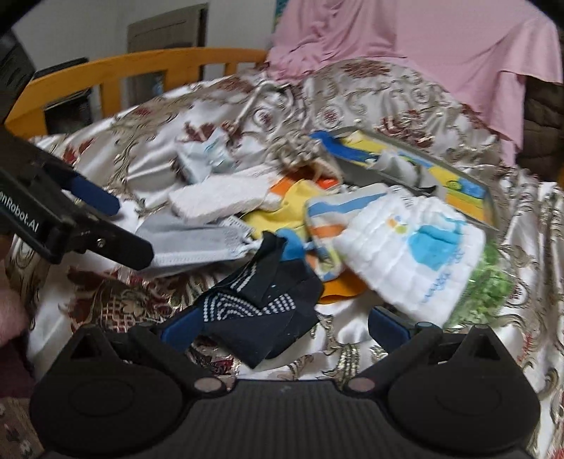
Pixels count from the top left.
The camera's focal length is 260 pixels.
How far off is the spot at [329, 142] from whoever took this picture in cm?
48 cm.

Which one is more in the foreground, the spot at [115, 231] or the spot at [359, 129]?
The spot at [115, 231].

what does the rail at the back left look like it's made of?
light-coloured wood

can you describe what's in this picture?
a black robot gripper is over a floral-patterned sheet with a pile of crumpled cloths and wrappers on it, with a shallow tray and a pink cloth behind.

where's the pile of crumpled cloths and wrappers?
it's on the floral-patterned sheet, in front of the shallow tray.

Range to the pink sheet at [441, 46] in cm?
67 cm.

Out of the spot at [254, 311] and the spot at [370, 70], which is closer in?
The spot at [254, 311].

